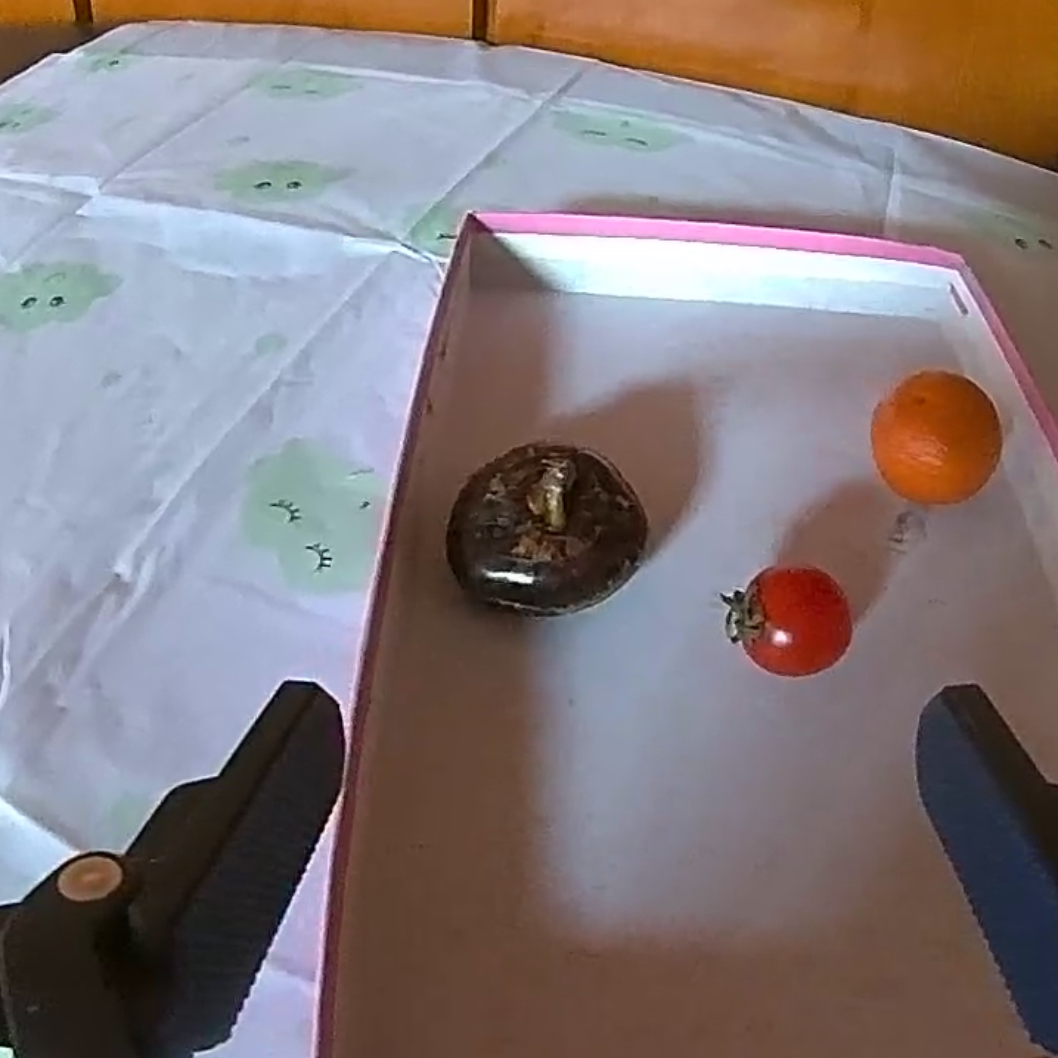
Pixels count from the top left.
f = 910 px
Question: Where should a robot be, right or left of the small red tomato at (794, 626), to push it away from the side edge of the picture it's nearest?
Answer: right

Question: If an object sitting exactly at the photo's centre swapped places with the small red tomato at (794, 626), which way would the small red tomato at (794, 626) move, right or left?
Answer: left

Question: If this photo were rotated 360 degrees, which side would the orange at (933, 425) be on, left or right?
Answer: right

